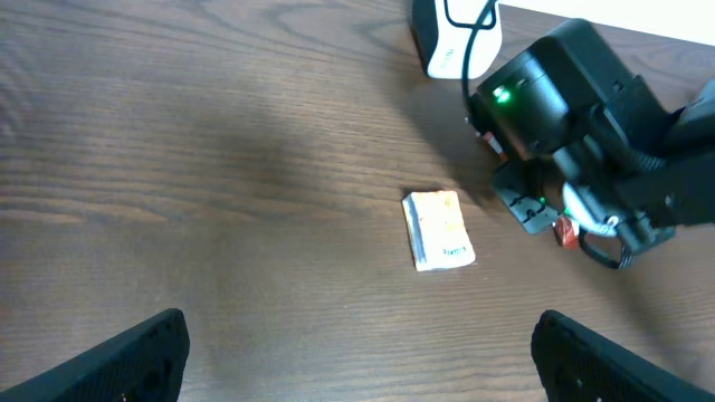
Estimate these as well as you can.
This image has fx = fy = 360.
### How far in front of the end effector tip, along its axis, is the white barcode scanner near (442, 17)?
approx. 37.7 cm

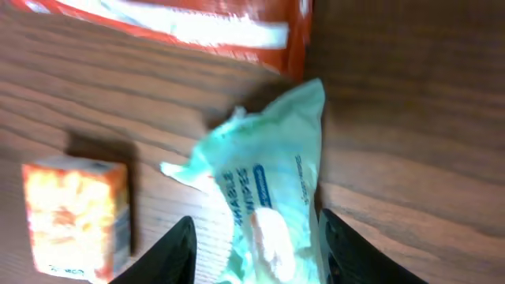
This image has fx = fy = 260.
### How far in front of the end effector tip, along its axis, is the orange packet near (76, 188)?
approx. 4.1 cm

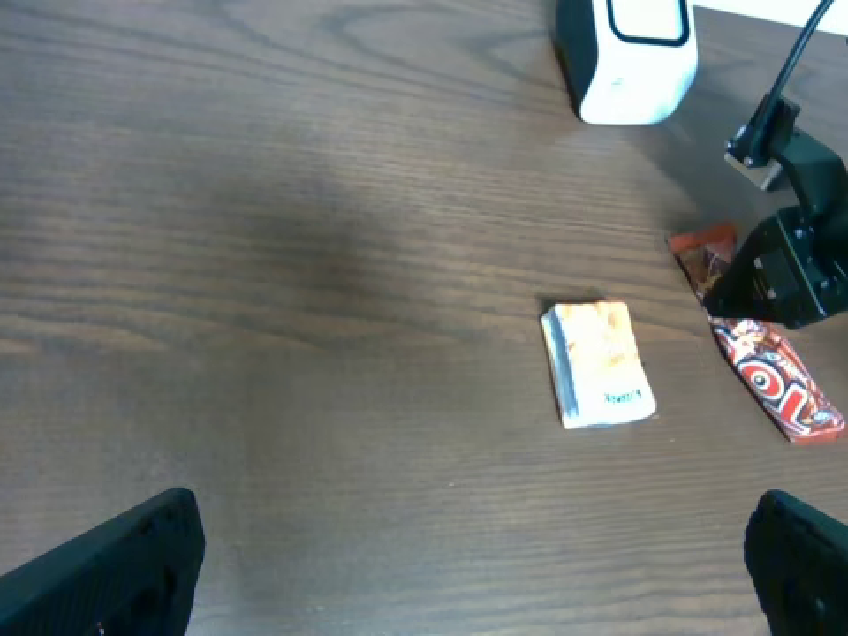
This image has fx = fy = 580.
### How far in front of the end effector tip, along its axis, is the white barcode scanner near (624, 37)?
approx. 38.4 cm

